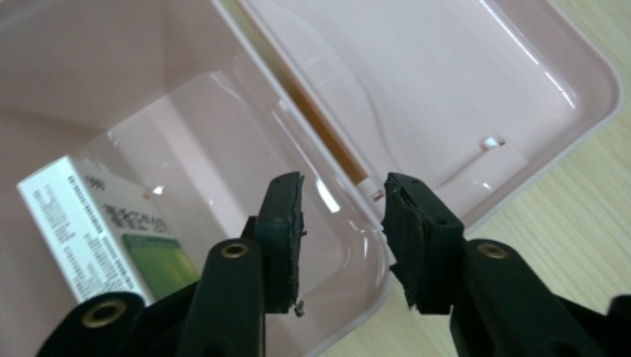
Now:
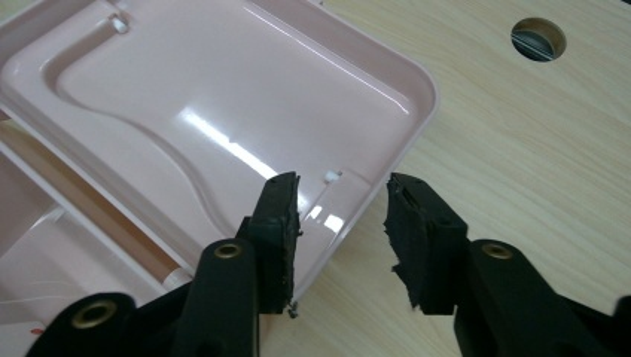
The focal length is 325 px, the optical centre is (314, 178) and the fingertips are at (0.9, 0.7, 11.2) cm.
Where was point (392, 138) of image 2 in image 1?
[552, 126]
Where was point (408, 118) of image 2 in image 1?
[572, 112]
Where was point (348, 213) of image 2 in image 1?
[503, 181]
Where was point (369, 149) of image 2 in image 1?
[530, 130]
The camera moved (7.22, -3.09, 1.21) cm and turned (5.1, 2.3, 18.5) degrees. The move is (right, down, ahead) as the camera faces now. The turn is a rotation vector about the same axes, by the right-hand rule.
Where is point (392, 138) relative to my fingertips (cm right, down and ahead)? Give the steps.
Same point in image 1: (552, 126)
Lens distortion: small
Corrected for the turn = (552, 126) rotated by (-5.1, -2.3, -18.5) degrees = (506, 89)
Shift in x = 506 - 392 = 114 px
Pixels from centre = 506 - 314 = 192 px
Depth = (focal length * move right - pixels from centre * move ahead) / shift = (325 * 7.22 - 192 * 1.21) / 114 = (2346.5 - 232.32) / 114 = 2114.18 / 114 = 18.5 cm
Right of the camera = (x - centre x) * depth / focal length = (392 - 314) * 18.5 / 325 = 4.4 cm
Down from the camera = (y - centre y) * depth / focal length = (138 - 178) * 18.5 / 325 = -2.3 cm
From the fingertips = (right, down, depth) - fingertips = (4.4, -2.3, 18.5) - (0.9, 0.7, 11.2) = (3.5, -3.0, 7.3) cm
Would closing now pinch that exact spot? no
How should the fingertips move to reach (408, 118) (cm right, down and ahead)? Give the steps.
Same point in image 1: (572, 112)
Lens distortion: small
Corrected for the turn = (572, 112) rotated by (-5.1, -2.3, -18.5) degrees = (518, 71)
Shift in x = 518 - 408 = 110 px
Pixels from centre = 518 - 314 = 204 px
Depth = (focal length * move right - pixels from centre * move ahead) / shift = (325 * 7.22 - 204 * 1.21) / 110 = (2346.5 - 246.84) / 110 = 2099.66 / 110 = 19.1 cm
Right of the camera = (x - centre x) * depth / focal length = (408 - 314) * 19.1 / 325 = 5.5 cm
Down from the camera = (y - centre y) * depth / focal length = (118 - 178) * 19.1 / 325 = -3.5 cm
From the fingertips = (right, down, depth) - fingertips = (5.5, -3.5, 19.1) - (0.9, 0.7, 11.2) = (4.6, -4.2, 7.9) cm
Would closing now pinch that exact spot? no
